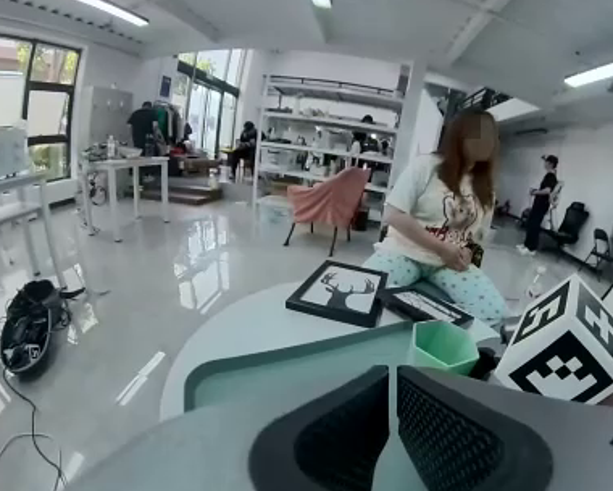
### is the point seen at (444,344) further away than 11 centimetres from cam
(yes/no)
Yes.

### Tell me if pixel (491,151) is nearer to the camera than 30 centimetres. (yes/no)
No.

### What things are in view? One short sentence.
A seated person, a table with framed pictures and a green container, a patterned cube, a chair, shelves, desks and a bag on the floor.

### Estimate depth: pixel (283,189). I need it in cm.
377

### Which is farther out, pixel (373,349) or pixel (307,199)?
pixel (307,199)

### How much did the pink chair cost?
Can't tell from the photo.

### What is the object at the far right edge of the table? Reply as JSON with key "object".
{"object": "cube with black and white marker patterns"}

